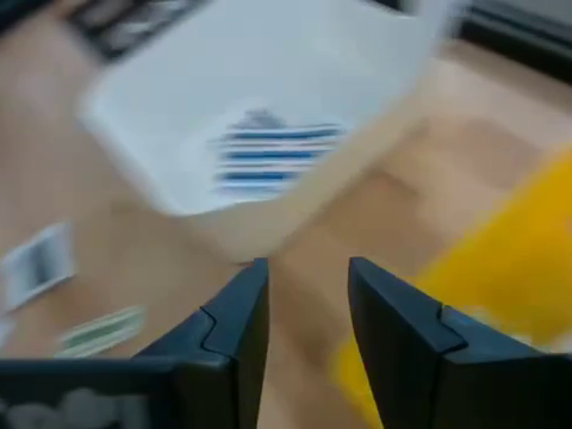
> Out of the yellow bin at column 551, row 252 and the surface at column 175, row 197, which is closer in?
yellow bin at column 551, row 252
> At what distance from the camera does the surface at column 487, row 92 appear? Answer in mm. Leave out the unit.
268
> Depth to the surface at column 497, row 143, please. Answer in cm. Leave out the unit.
24.7
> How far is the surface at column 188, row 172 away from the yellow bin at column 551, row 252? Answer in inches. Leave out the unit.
9.1
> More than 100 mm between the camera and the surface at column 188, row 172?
yep
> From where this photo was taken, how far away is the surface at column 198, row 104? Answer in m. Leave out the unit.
0.289
